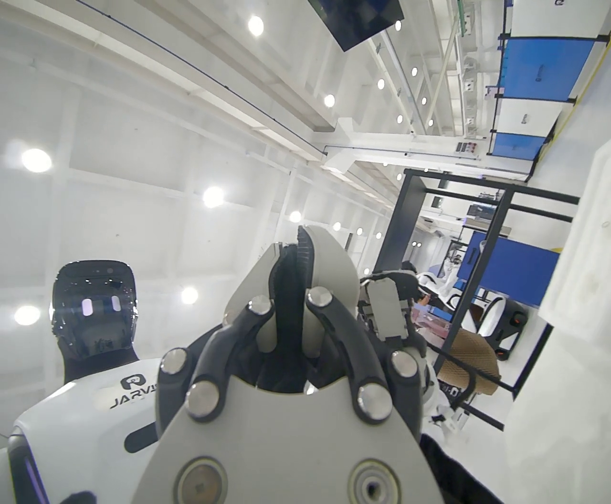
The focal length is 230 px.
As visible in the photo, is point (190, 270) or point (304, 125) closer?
point (190, 270)

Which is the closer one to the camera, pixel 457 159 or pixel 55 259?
pixel 55 259

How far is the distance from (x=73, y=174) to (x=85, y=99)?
0.75 m

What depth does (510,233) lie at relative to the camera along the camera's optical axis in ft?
10.68

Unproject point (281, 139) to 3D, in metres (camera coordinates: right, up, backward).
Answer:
(-0.210, 1.559, -3.310)

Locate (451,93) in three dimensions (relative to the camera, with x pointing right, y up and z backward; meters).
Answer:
(3.636, 3.571, -4.979)

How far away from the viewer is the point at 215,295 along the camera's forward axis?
3708 millimetres

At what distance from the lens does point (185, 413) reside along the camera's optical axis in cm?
5.6

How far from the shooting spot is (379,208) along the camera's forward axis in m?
6.11

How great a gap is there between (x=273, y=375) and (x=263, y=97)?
3.84 m

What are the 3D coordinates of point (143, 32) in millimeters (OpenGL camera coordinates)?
(-1505, 2147, -2110)

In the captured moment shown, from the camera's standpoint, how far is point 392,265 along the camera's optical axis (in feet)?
3.26

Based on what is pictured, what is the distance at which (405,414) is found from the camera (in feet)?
0.20

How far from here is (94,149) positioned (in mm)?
2266

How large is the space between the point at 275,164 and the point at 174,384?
386.4 cm

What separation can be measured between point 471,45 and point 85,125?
640.6cm

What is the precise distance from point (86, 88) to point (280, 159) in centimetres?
245.4

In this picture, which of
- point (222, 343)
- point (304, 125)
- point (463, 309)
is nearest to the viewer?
point (222, 343)

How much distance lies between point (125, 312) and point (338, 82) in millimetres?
4551

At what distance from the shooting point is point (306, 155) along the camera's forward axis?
3.81 m

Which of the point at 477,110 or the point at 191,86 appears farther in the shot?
the point at 477,110

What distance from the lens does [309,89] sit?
3.46m

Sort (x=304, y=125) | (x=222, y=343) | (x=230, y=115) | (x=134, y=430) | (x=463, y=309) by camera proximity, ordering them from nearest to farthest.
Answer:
(x=222, y=343) < (x=134, y=430) < (x=463, y=309) < (x=230, y=115) < (x=304, y=125)
